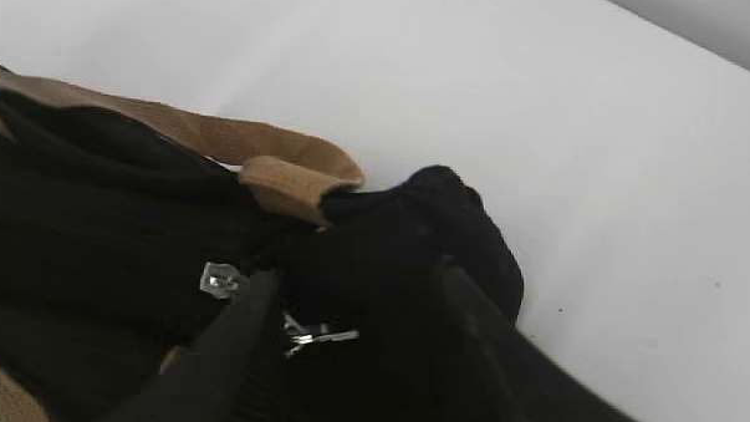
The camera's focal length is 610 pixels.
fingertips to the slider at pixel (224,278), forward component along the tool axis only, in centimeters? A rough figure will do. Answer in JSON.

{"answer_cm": 3}

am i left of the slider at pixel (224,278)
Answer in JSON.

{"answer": false}

